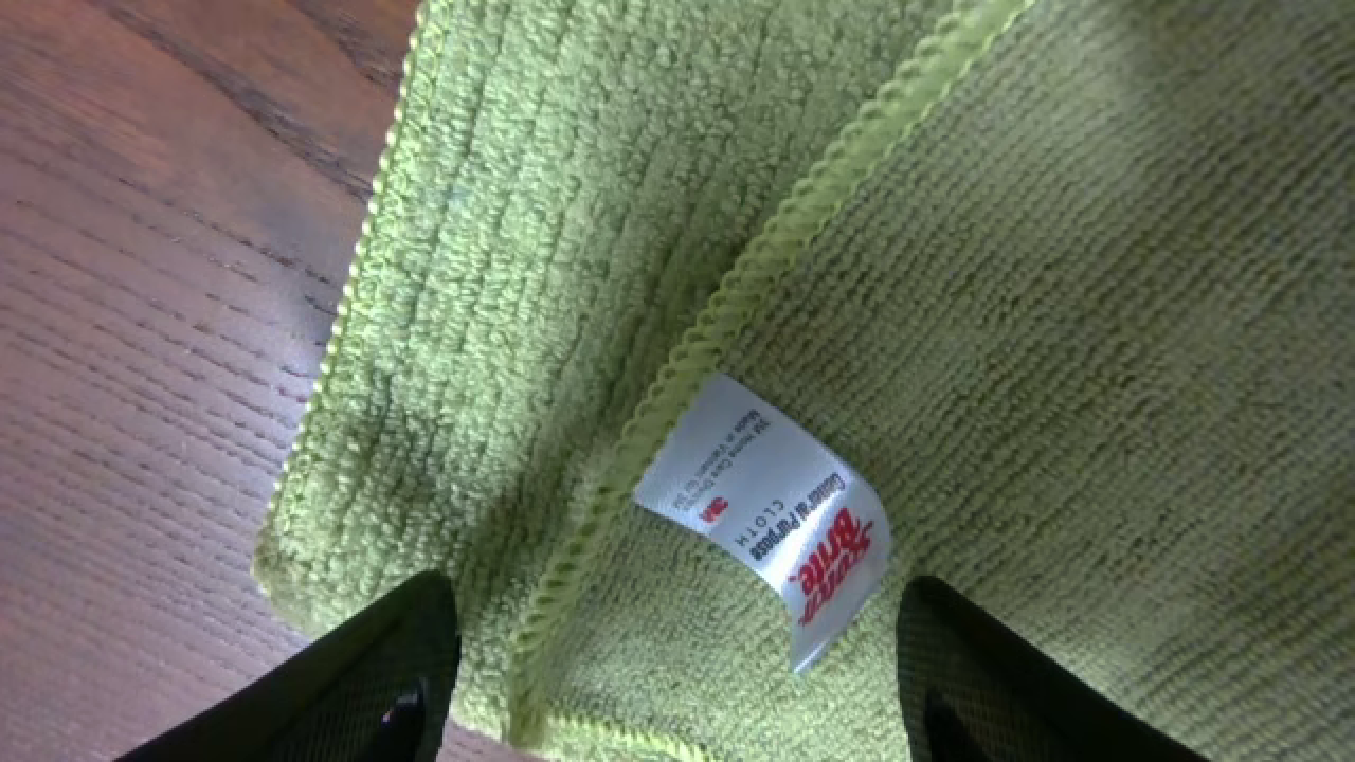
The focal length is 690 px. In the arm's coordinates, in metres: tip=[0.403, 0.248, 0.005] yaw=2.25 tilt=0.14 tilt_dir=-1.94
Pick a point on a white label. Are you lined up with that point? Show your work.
White label: pixel (773, 519)
Going straight down, the gripper lands at: (673, 597)
Error right in the image ≈ 0.012 m
Error up in the image ≈ 0.017 m
Image right, in the arm's axes = (cos(yaw), sin(yaw)) = (cos(2.25), sin(2.25)) = (-0.628, 0.778)
Image up, in the arm's axes = (-sin(yaw), cos(yaw)) = (-0.778, -0.628)
Move = error right × image right + error up × image up = 0.012 × (-0.628, 0.778) + 0.017 × (-0.778, -0.628) = (-0.021, -0.001) m
Goal = tip + move = (0.403, 0.248) + (-0.021, -0.001) = (0.382, 0.247) m
Distance to move = √((-0.021)² + (-0.001)²) = 0.021 m
Lined up (within 0.02 m)? 0.021 ≥ 0.02, so no
